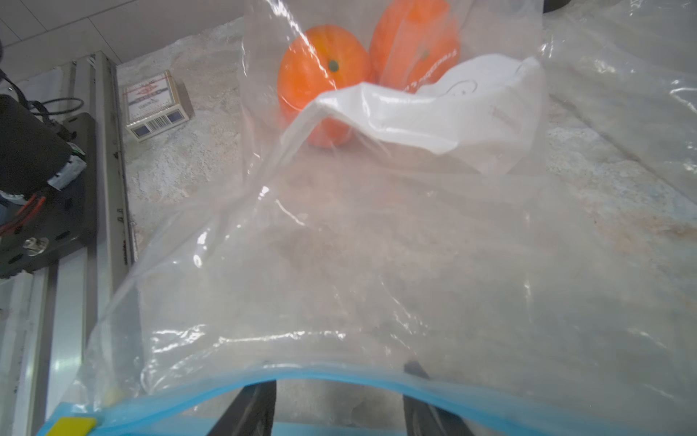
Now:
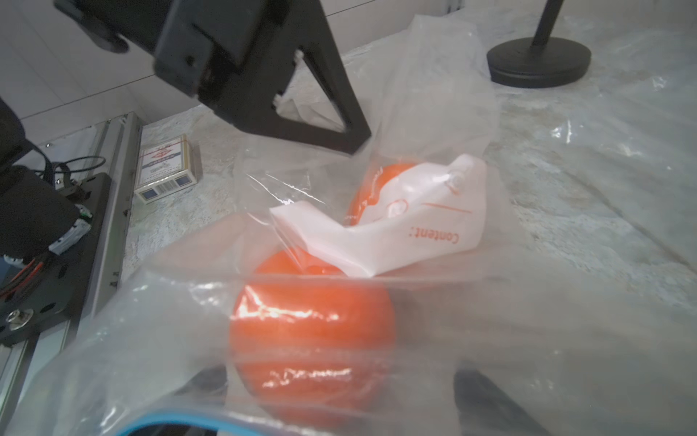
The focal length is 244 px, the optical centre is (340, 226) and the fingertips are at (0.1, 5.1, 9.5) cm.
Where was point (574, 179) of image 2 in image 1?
[553, 97]
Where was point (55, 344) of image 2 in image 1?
[77, 269]
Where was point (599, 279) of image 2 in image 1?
[568, 178]
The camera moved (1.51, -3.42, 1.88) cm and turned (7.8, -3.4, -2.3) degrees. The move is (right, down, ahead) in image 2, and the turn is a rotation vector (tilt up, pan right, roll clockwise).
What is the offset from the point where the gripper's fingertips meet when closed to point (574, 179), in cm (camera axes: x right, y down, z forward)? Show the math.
In image 1: (553, 97)
Lens distortion: small, but non-square pixels can throw off triangulation
Depth: about 20.6 cm
Right of the camera: about 19.8 cm
Down from the camera: about -3.7 cm
Offset = (right, down, depth) - fingertips = (19.8, -3.7, 20.6) - (0.1, 5.1, 9.5) = (19.7, -8.8, 11.1) cm
Between the fingers? no
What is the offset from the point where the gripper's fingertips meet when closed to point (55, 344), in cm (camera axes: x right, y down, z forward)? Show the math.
In image 1: (77, 269)
Lens distortion: small, but non-square pixels can throw off triangulation
Depth: about 18.6 cm
Right of the camera: about -21.8 cm
Down from the camera: about 8.4 cm
Offset = (right, down, depth) - fingertips = (-21.8, 8.4, 18.6) - (0.1, 5.1, 9.5) = (-21.9, 3.3, 9.1) cm
Between the fingers? no
